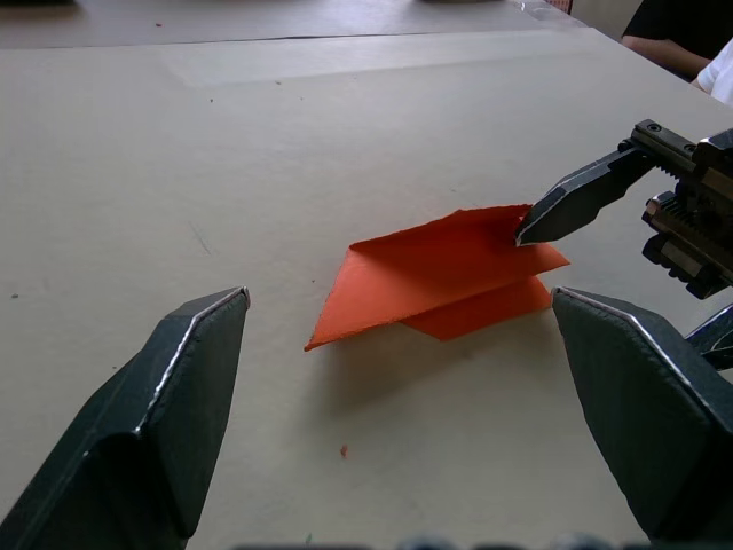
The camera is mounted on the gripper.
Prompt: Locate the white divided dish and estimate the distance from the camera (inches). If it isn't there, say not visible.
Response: not visible

Prompt: the depth at the point at (687, 222)? Round it.
Response: approximately 8 in

Prompt: What's the range from the camera to the folded orange paper near (442, 282)? Round it. If it isn't there, say not visible.
Response: approximately 8 in

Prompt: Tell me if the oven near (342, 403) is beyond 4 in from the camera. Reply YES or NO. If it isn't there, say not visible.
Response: not visible

